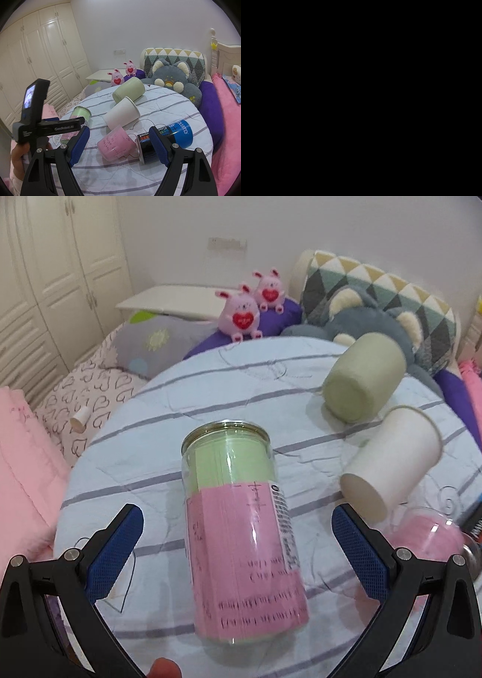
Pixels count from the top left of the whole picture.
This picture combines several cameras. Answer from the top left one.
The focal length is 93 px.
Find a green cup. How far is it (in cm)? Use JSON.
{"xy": [129, 90], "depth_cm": 31.5}
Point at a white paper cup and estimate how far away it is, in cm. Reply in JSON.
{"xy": [123, 113], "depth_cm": 23.8}
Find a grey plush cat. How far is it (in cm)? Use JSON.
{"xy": [173, 81], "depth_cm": 67.7}
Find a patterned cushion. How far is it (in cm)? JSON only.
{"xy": [173, 55], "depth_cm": 72.4}
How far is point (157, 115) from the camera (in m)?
0.26
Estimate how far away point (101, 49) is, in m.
1.47
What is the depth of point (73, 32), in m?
1.40
